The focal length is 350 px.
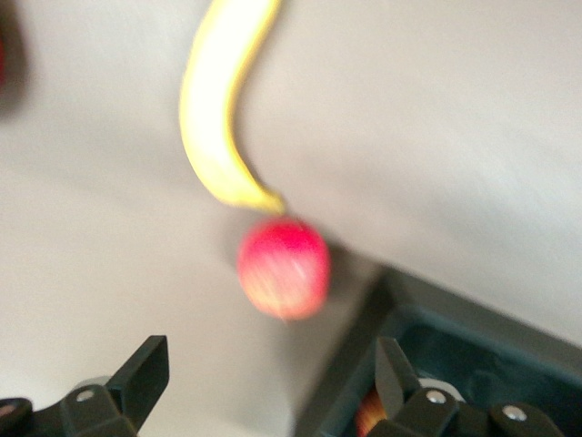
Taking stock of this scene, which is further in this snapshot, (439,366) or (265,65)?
(439,366)

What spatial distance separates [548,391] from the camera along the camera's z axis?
36.0 cm

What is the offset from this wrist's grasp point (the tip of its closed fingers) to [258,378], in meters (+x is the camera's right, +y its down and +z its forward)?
(-0.028, 0.108, 0.220)

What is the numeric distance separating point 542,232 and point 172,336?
0.377m

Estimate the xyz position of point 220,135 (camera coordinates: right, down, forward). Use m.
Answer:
(-0.058, -0.069, 0.279)

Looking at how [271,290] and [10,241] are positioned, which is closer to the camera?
[271,290]

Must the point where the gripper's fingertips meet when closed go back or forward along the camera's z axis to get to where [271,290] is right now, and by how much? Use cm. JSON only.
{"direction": "forward", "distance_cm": 10.8}

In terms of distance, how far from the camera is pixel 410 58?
0.282 metres

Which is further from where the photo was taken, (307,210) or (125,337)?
(125,337)

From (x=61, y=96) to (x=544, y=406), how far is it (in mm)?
560

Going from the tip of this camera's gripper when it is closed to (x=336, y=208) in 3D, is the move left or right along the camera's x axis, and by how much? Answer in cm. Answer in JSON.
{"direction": "right", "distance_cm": 4.9}

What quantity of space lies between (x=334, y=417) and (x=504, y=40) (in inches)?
12.74

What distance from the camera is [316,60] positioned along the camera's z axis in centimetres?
28.7

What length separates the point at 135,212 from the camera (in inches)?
13.30

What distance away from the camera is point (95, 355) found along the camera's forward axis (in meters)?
0.392

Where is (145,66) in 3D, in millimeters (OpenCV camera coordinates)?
(-127, -132, 298)

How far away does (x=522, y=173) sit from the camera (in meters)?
0.302

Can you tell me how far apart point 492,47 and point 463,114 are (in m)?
0.053

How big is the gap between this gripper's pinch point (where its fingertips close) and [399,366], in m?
0.063

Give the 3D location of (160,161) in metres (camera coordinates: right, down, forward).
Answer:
(-0.122, -0.056, 0.321)

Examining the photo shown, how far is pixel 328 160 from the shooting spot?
1.016 feet

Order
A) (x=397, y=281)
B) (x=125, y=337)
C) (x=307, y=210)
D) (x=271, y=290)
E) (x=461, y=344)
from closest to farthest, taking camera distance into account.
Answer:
1. (x=271, y=290)
2. (x=397, y=281)
3. (x=307, y=210)
4. (x=461, y=344)
5. (x=125, y=337)

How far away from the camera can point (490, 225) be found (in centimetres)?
31.7

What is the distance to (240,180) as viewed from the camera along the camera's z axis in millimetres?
294

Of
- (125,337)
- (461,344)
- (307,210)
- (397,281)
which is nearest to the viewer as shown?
(397,281)

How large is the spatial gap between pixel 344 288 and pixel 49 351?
1.115 ft

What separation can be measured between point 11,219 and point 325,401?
354 mm
